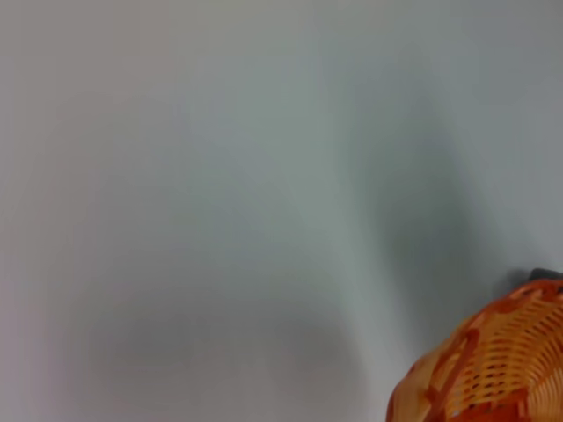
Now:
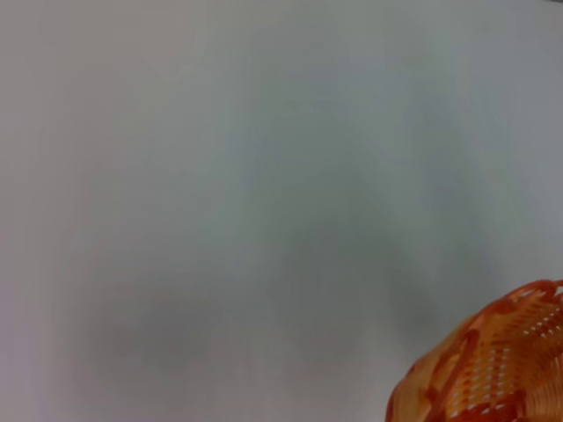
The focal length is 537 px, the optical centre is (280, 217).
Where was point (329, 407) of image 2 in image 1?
out of view
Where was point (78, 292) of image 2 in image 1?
[47, 334]
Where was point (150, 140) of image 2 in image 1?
[112, 177]
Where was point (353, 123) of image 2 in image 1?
[316, 146]
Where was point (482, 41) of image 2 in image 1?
[443, 54]
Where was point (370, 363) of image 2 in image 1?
[345, 384]
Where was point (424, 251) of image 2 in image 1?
[394, 268]
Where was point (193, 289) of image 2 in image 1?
[162, 323]
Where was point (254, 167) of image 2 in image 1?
[218, 197]
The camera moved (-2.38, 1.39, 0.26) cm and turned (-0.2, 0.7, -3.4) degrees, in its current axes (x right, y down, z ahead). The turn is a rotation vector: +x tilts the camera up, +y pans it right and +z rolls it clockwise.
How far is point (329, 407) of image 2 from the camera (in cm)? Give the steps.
Match in image 1: out of view, so can't triangulate
Depth by eye ≈ 29.6 cm
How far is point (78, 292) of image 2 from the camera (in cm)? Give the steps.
Match in image 1: (47, 334)
Lens distortion: small
Corrected for the turn = (47, 334) rotated by (0.2, -0.7, 3.4) degrees = (33, 318)
Disparity in x = 33 − 78 = -45 px
Pixels from centre = 33 − 280 = -247 px
Depth = (focal length × move right − pixels from centre × move ahead) ÷ disparity = (537 × (-2.38) − (-247) × 0.26) ÷ (-45) = (-1278.06 − (-64.22)) ÷ (-45) = -1213.84 ÷ (-45) = 27.0 cm
